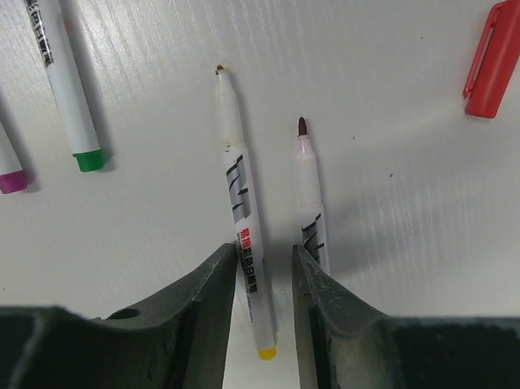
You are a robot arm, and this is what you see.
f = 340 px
Question: Based on this wrist cam shot, is the red cap at (509, 21) left of where the TCP is now? Return JSON.
Answer: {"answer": false}

Question: Based on this wrist cam shot, is the magenta cap at (14, 182) left of where the TCP is now? Return JSON.
Answer: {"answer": true}

Question: Quick check: fingertips to the red cap at (509, 21), along the approach axis, how far? Use inches. Return JSON.
Answer: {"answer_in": 1.8}

Question: Tool tip moves 1 inch along its heading. Still short of the magenta cap at (14, 182) afterwards? Return JSON.
Answer: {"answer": false}

